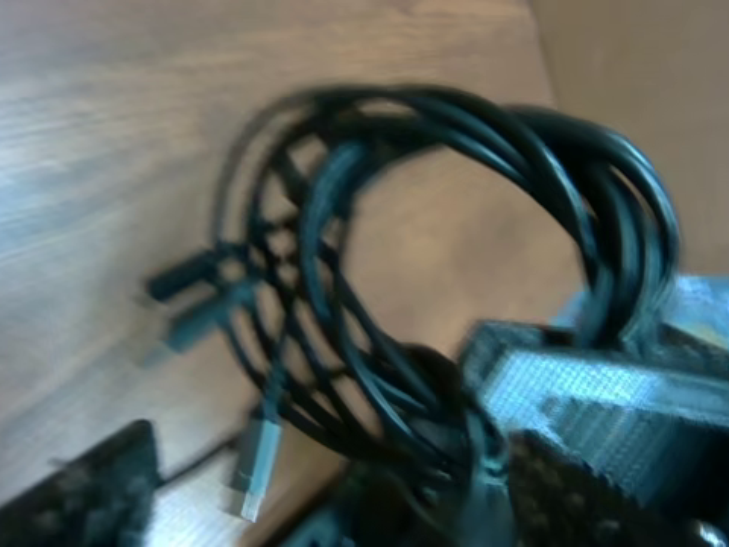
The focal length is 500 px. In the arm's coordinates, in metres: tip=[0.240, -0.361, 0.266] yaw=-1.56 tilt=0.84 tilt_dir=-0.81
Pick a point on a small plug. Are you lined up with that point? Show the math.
Small plug: pixel (258, 441)
Where the gripper would land, going straight down: (58, 352)
Gap right in the picture ≈ 0.016 m
Gap up in the picture ≈ -0.012 m
Picture right, in the arm's axes = (cos(yaw), sin(yaw)) = (cos(-1.56), sin(-1.56)) = (0.011, -1.000)
Picture up, in the arm's axes = (-sin(yaw), cos(yaw)) = (1.000, 0.011)
Move = gap right · picture right + gap up · picture up = 0.016 · (0.011, -1.000) + (-0.012) · (1.000, 0.011) = (-0.012, -0.016) m
Target = tip + move = (0.240, -0.361) + (-0.012, -0.016) = (0.228, -0.377) m
Length of the move = √((-0.012)² + (-0.016)²) = 0.02000 m
Lined up (within 0.02 m)? 0.02000 ≥ 0.02, so no
